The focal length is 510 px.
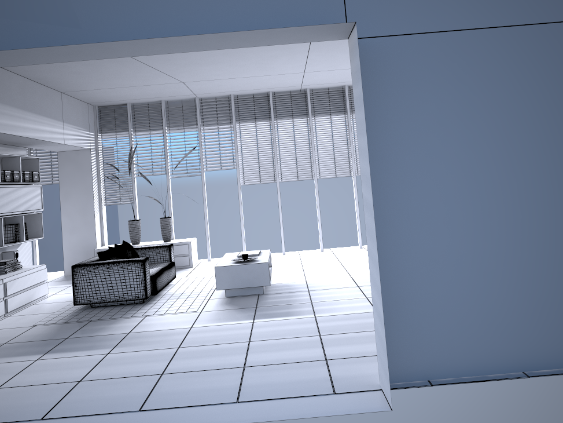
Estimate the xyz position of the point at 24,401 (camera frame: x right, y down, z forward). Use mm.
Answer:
(-1738, 1269, 3615)

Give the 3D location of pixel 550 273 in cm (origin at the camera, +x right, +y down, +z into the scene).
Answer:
(173, 39, 333)

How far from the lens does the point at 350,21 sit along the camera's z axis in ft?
10.6

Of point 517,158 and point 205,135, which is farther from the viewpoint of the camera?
point 205,135

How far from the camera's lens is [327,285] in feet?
21.3

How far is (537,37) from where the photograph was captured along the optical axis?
10.6 feet

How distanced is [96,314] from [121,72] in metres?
3.27

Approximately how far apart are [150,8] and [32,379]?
2891 mm

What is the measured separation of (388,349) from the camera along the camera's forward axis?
3354 millimetres

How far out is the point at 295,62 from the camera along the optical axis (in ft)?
23.8

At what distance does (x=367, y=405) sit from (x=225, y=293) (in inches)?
136

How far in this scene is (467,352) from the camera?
3.36m

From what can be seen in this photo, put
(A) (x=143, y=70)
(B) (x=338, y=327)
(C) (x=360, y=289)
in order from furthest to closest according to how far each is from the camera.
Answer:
(A) (x=143, y=70), (C) (x=360, y=289), (B) (x=338, y=327)

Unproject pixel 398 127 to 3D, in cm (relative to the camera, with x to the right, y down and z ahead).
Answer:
(76, -54, 328)

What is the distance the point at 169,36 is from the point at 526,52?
235 cm

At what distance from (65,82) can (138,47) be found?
4.95 m

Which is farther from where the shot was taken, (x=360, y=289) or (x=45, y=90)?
(x=45, y=90)

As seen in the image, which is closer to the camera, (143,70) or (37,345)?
(37,345)

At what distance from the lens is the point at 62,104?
26.4ft

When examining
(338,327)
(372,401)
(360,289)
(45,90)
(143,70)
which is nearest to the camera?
(372,401)

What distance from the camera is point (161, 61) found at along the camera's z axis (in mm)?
6571

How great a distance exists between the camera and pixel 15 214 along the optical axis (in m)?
7.10

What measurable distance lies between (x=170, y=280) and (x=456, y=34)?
527 centimetres
